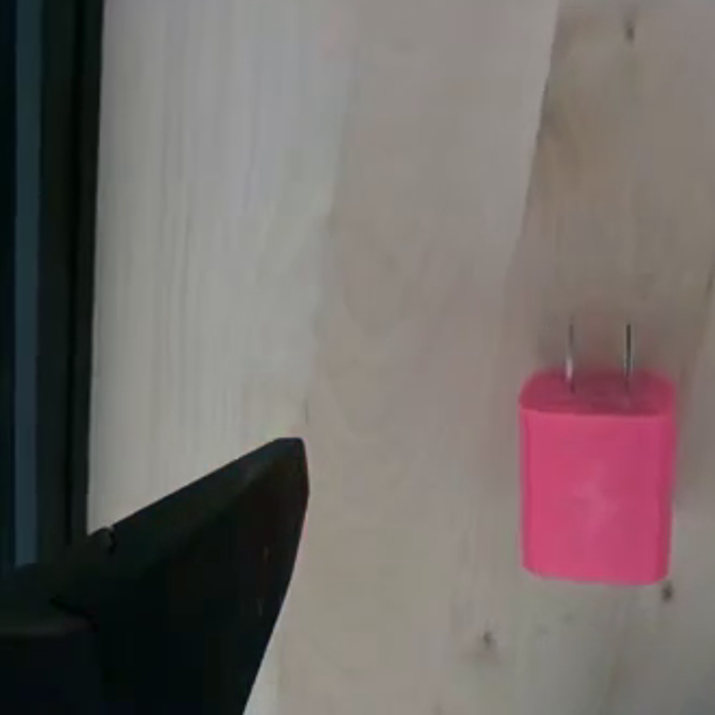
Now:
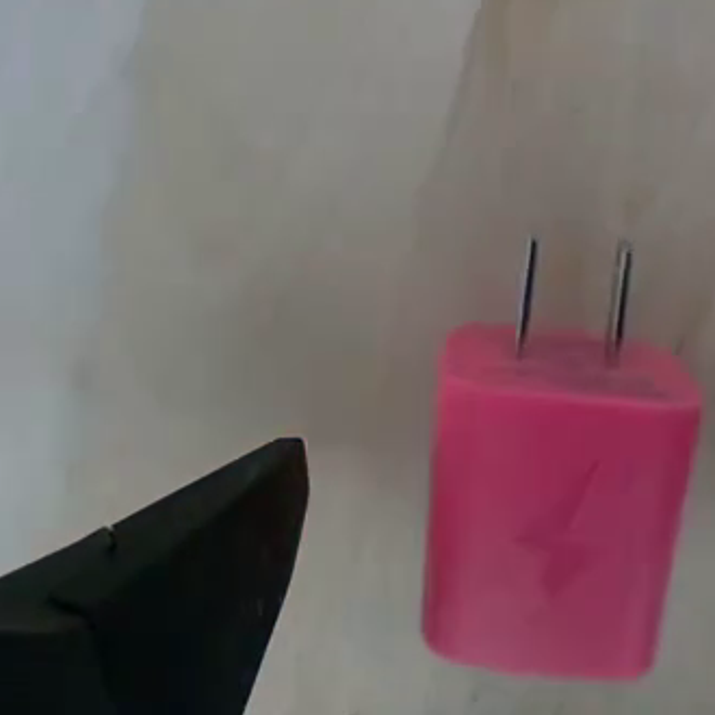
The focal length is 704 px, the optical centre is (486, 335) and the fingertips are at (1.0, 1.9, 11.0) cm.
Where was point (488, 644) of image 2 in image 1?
[559, 565]
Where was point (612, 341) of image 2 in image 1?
[628, 380]
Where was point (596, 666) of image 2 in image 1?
[628, 576]
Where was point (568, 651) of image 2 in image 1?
[608, 569]
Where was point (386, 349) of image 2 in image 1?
[489, 391]
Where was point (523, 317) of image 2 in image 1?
[569, 369]
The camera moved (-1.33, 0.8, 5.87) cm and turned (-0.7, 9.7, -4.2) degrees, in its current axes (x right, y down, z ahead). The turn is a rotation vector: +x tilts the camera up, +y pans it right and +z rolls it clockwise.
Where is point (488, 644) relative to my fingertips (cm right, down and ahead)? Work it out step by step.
In image 1: (559, 565)
Lens distortion: small
With the camera's turn undone = (559, 565) rotated by (0.7, -9.7, 4.2) degrees = (423, 556)
Shift in y = 556 - 644 = -88 px
Pixels from centre = 556 - 335 = 221 px
Depth = (focal length · move down - pixels from centre · move ahead) / shift = (704 · 0.8 - 221 · 5.87) / (-88) = (563.2 - 1297.27) / (-88) = -734.07 / (-88) = 8.3 cm
Right of the camera = (x - centre x) · depth / focal length = (488 - 486) · 8.3 / 704 = 0.0 cm
Down from the camera = (y - centre y) · depth / focal length = (644 - 335) · 8.3 / 704 = 3.6 cm
Offset = (right, down, depth) - fingertips = (0.0, 3.6, 8.3) - (1.0, 1.9, 11.0) = (-1.0, 1.7, -2.7) cm
Between the fingers? maybe
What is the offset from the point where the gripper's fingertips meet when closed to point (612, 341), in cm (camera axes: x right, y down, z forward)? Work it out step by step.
In image 1: (628, 380)
Lens distortion: small
With the camera's turn undone = (628, 380) rotated by (0.7, -9.7, 4.2) degrees = (504, 376)
Shift in x = 504 - 612 = -108 px
Pixels from centre = 504 - 486 = 18 px
Depth = (focal length · move right - pixels from centre · move ahead) / shift = (704 · (-1.33) - 18 · 5.87) / (-108) = (-936.32 - 105.66) / (-108) = -1041.98 / (-108) = 9.6 cm
Right of the camera = (x - centre x) · depth / focal length = (612 - 486) · 9.6 / 704 = 1.7 cm
Down from the camera = (y - centre y) · depth / focal length = (341 - 335) · 9.6 / 704 = 0.1 cm
Offset = (right, down, depth) - fingertips = (1.7, 0.1, 9.6) - (1.0, 1.9, 11.0) = (0.7, -1.8, -1.4) cm
Between the fingers? no
